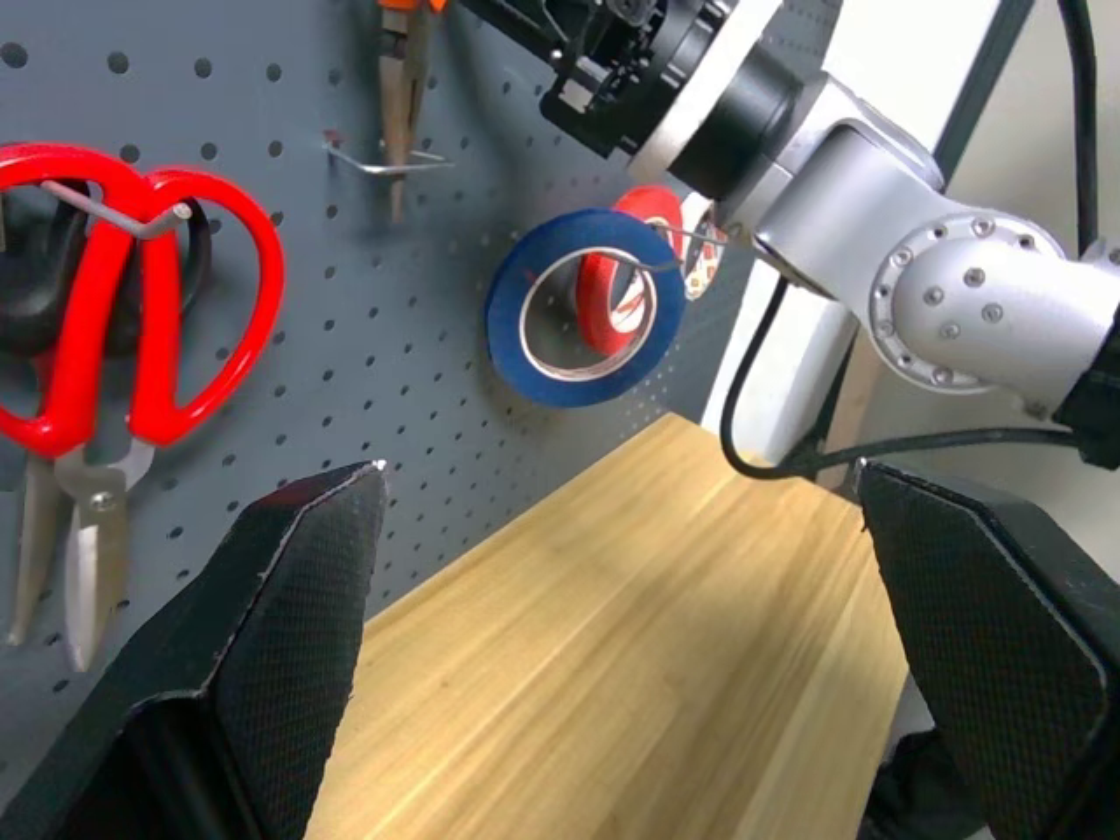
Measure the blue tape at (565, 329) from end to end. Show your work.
Actual size ≈ 11.8 cm
Edges: (518, 389), (648, 226)
Apparent size = √((648 - 518)² + (389 - 226)²) = 208 px
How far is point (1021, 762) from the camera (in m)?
0.067
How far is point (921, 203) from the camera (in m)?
0.205
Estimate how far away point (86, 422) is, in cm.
19.8
